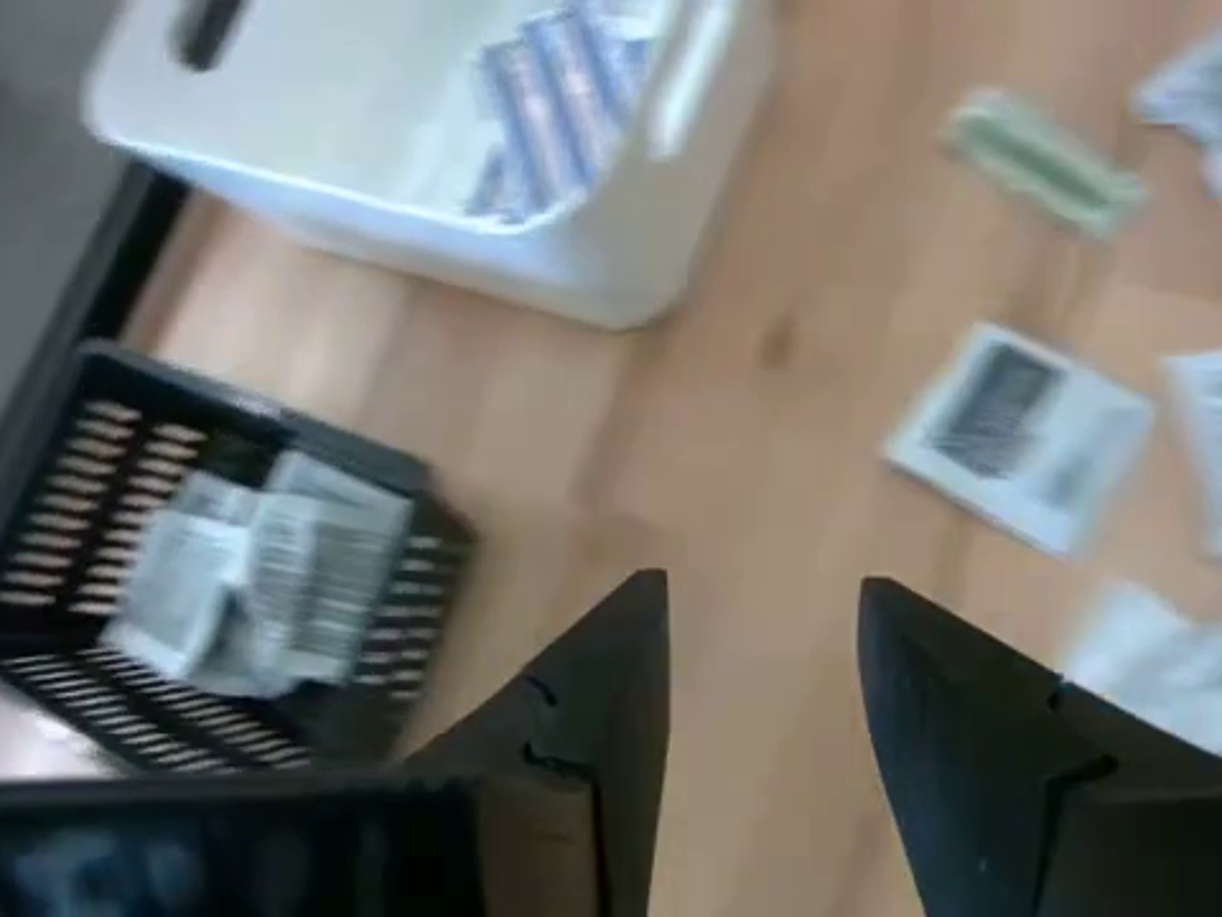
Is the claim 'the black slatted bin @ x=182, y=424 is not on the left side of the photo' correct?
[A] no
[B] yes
[A] no
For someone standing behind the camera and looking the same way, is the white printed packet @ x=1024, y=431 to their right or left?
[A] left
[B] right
[B] right
